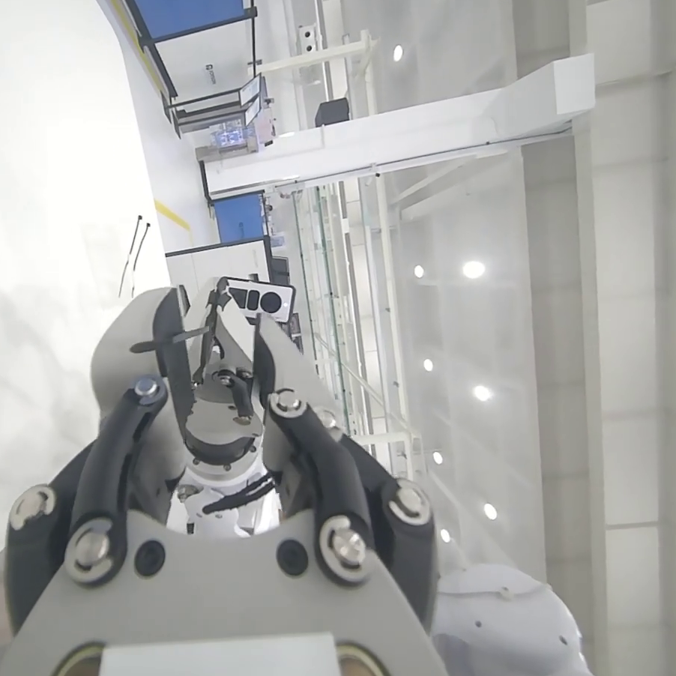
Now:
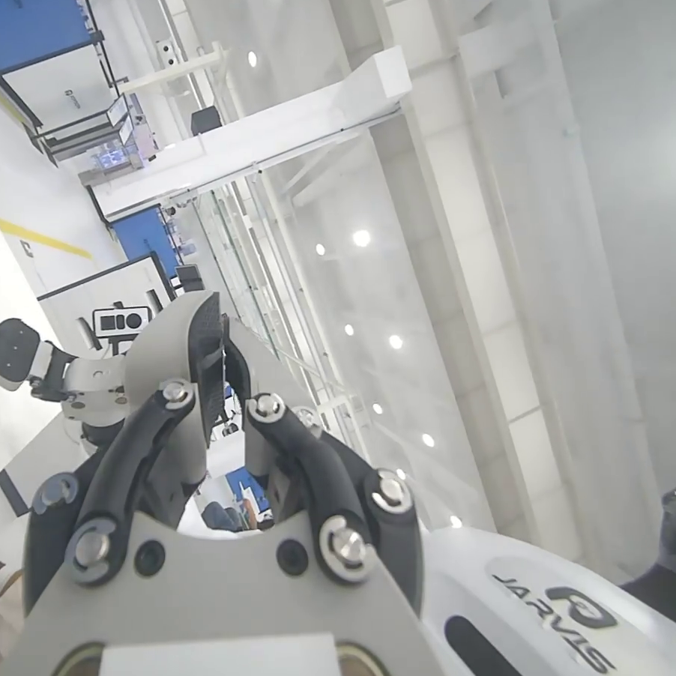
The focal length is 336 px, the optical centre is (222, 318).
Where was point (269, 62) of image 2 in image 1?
[416, 58]
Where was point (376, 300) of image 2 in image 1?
[476, 342]
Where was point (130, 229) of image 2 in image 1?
[229, 210]
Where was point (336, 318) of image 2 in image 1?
[415, 349]
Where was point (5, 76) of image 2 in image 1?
[157, 45]
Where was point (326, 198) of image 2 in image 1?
[446, 217]
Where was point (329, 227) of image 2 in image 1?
[437, 249]
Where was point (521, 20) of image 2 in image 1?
out of view
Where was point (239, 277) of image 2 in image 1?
[322, 281]
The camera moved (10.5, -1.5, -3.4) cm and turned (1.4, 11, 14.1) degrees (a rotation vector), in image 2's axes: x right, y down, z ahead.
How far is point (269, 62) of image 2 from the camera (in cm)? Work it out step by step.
Same point in image 1: (416, 58)
Lens distortion: small
Corrected for the turn = (416, 58) rotated by (-1.4, -11, -14.1) degrees = (276, 59)
Parallax in x = 276 − 269 = 7 px, too small to triangulate
Depth ≈ 389.1 cm
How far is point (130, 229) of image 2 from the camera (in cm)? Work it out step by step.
Same point in image 1: (229, 210)
Lens distortion: small
Corrected for the turn = (229, 210) rotated by (-1.4, -11, -14.1) degrees = (139, 226)
Parallax in x = 139 − 130 = 9 px, too small to triangulate
Depth ≈ 459.2 cm
